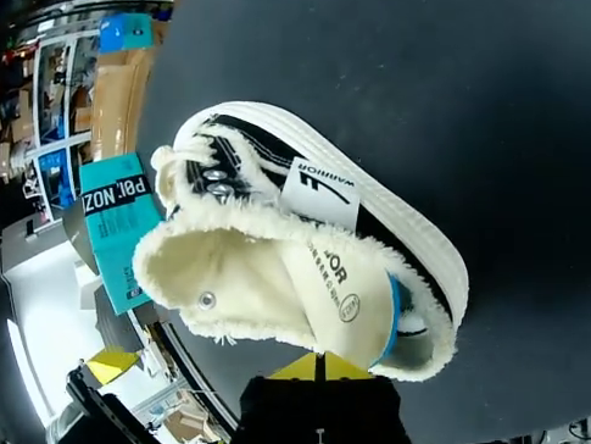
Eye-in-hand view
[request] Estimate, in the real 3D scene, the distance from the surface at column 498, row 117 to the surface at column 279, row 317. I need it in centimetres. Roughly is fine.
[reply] Approximately 16 centimetres
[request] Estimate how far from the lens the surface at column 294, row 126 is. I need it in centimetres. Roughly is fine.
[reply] Approximately 16 centimetres
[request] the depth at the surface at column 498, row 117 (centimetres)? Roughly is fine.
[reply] Approximately 9 centimetres
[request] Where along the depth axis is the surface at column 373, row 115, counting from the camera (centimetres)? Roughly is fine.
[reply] Approximately 14 centimetres
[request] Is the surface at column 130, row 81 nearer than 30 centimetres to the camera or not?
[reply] No
